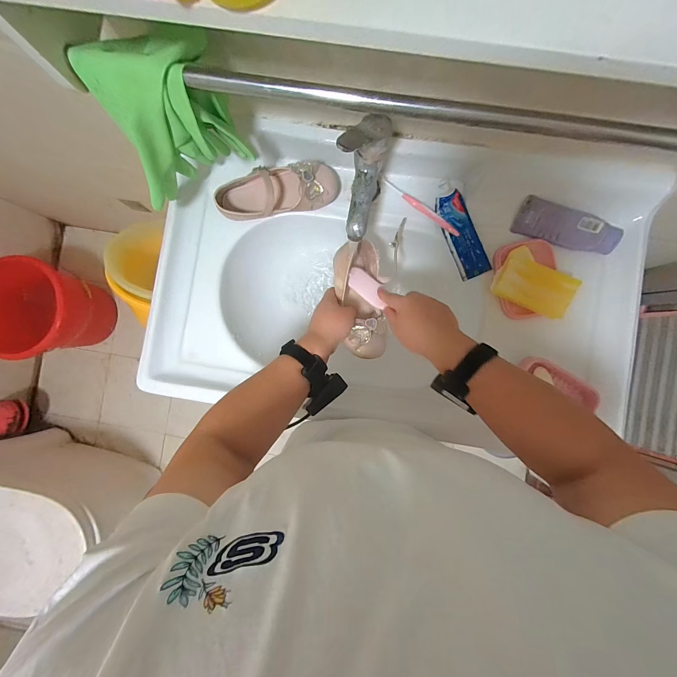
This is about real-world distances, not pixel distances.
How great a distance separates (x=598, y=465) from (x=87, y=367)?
5.467 feet

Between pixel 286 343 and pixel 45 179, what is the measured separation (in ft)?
4.739

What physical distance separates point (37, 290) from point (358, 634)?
53.22 inches

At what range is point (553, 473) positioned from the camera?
0.292 meters

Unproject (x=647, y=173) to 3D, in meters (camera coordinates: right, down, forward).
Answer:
(0.458, -0.244, 0.447)

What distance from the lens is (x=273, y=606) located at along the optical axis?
15.1cm

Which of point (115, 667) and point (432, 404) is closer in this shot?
point (115, 667)

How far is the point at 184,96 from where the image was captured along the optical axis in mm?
319

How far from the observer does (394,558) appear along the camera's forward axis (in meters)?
0.186

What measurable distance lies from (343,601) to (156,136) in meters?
0.492

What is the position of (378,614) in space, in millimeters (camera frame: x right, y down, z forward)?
(21, 146, 159)

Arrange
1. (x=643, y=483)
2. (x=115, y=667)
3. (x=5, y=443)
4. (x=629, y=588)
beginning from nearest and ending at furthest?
(x=115, y=667), (x=629, y=588), (x=643, y=483), (x=5, y=443)

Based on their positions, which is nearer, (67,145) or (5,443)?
(5,443)

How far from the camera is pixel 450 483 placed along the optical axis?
0.768 ft

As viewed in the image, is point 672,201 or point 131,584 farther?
point 672,201

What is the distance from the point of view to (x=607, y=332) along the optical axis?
49.7cm

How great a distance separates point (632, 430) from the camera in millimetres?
703

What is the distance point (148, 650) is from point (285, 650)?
0.062 metres

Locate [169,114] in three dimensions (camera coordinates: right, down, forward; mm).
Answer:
(-191, -253, 343)

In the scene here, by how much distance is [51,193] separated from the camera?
1199mm

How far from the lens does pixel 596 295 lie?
0.505m

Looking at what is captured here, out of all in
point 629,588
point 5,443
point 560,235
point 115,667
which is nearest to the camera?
point 115,667

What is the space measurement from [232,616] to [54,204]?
1695 mm
